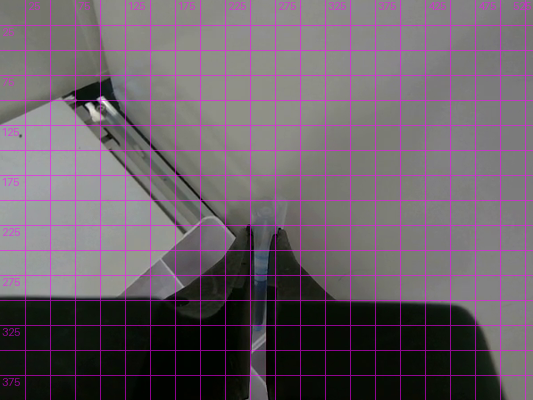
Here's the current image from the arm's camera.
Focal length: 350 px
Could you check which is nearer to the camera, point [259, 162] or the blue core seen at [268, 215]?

the blue core seen at [268, 215]

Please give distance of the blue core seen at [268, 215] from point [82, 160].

approx. 33.9 cm

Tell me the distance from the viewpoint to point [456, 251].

approx. 19.9 cm

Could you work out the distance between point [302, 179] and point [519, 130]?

approx. 15.4 cm

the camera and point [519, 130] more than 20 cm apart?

no

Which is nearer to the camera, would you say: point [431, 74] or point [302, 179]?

point [431, 74]

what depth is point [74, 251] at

approx. 35.7 cm

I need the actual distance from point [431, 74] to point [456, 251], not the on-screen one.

approx. 10.6 cm

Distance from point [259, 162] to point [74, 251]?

approx. 21.2 cm

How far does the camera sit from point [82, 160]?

approx. 39.4 cm

